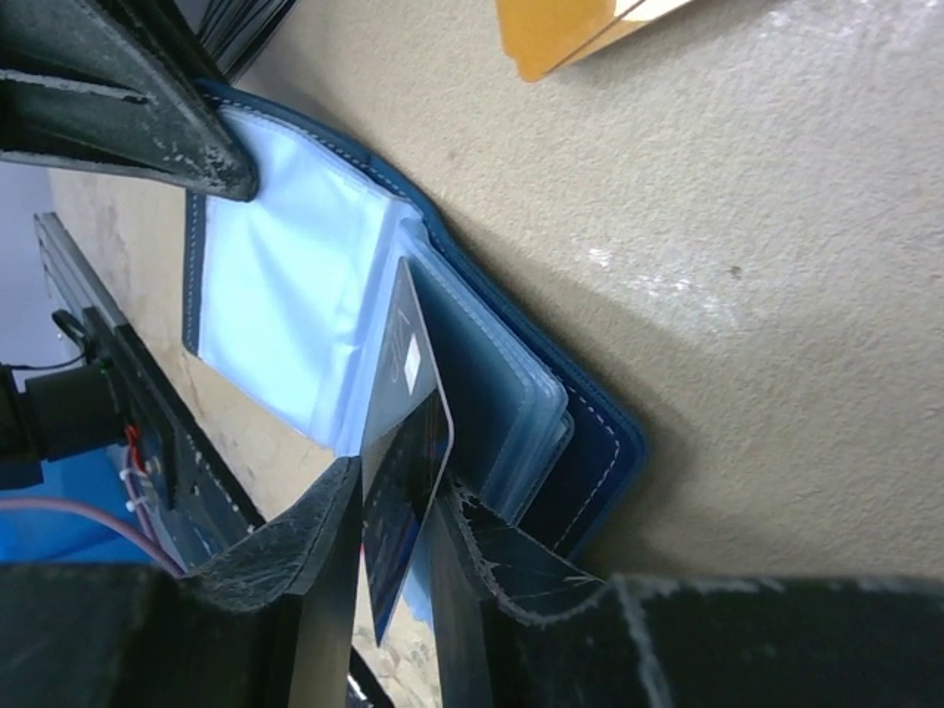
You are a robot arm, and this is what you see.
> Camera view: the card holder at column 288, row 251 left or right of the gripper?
Left.
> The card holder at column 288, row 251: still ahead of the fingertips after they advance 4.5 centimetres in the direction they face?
Yes.
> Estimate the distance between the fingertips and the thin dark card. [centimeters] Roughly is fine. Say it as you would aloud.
Two centimetres.
